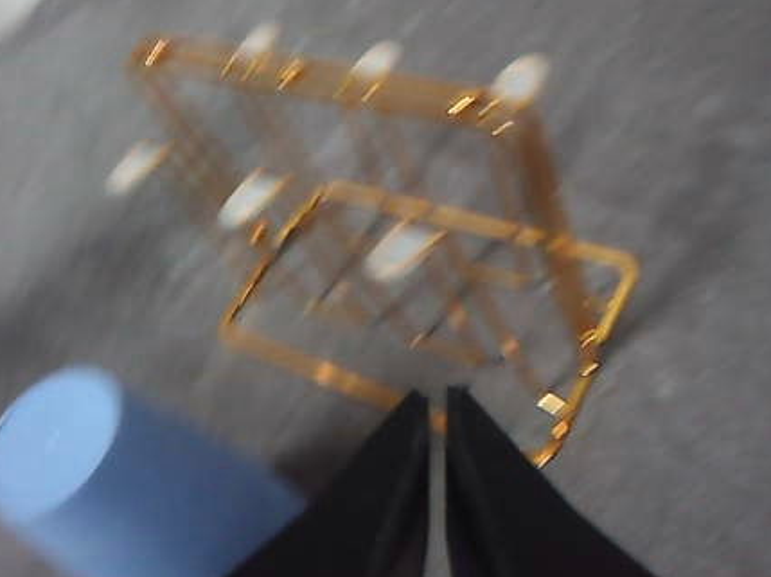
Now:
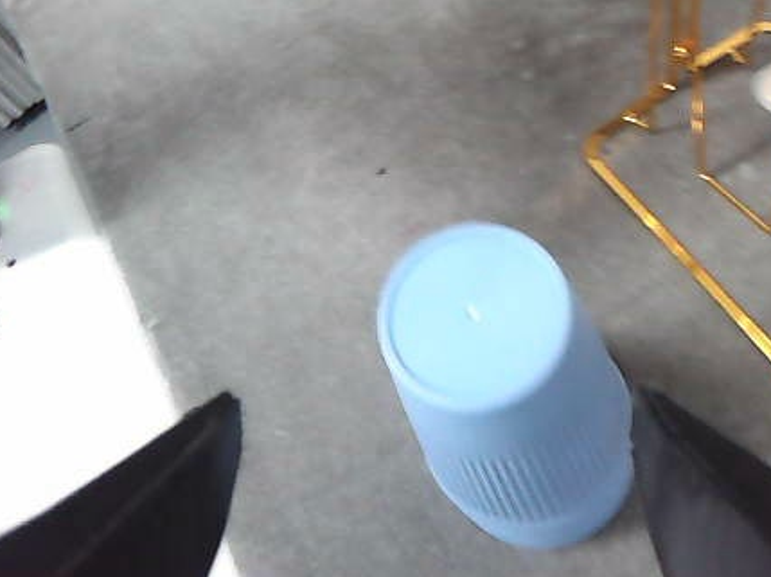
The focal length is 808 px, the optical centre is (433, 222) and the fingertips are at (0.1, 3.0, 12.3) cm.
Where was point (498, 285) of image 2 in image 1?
[64, 414]
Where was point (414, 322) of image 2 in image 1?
[8, 466]
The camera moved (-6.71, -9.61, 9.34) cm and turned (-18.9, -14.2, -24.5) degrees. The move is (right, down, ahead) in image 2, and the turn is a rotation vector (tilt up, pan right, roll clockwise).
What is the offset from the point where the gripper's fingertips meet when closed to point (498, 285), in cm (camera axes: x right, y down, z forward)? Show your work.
Match in image 1: (64, 414)
Lens distortion: small
Corrected for the turn = (64, 414) rotated by (18.9, 14.2, 24.5) degrees = (293, 29)
Parallax in y = 29 − 285 = -256 px
Pixels from centre = 29 − 222 = -193 px
Depth = (focal length × move down − pixels from centre × move ahead) ÷ parallax = (808 × (-9.61) − (-193) × 9.34) ÷ (-256) = (-7764.88 − (-1802.62)) ÷ (-256) = -5962.26 ÷ (-256) = 23.3 cm
Right of the camera = (x − centre x) × depth ÷ focal length = (498 − 433) × 23.3 ÷ 808 = 1.9 cm
Down from the camera = (y − centre y) × depth ÷ focal length = (285 − 222) × 23.3 ÷ 808 = 1.8 cm
Offset = (right, down, depth) − fingertips = (1.9, 1.8, 23.3) − (0.1, 3.0, 12.3) = (1.8, -1.2, 11.0) cm
Is that point where the fingertips would close? no
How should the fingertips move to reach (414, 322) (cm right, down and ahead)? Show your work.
Match in image 1: (8, 466)
Lens distortion: small
Corrected for the turn = (8, 466) rotated by (18.9, 14.2, 24.5) degrees = (236, 53)
Parallax in y = 53 − 322 = -269 px
Pixels from centre = 53 − 222 = -169 px
Depth = (focal length × move down − pixels from centre × move ahead) ÷ parallax = (808 × (-9.61) − (-169) × 9.34) ÷ (-269) = (-7764.88 − (-1578.46)) ÷ (-269) = -6186.42 ÷ (-269) = 23.0 cm
Right of the camera = (x − centre x) × depth ÷ focal length = (414 − 433) × 23.0 ÷ 808 = -0.5 cm
Down from the camera = (y − centre y) × depth ÷ focal length = (322 − 222) × 23.0 ÷ 808 = 2.8 cm
Offset = (right, down, depth) − fingertips = (-0.5, 2.8, 23.0) − (0.1, 3.0, 12.3) = (-0.6, -0.2, 10.7) cm
Is that point where the fingertips would close? no
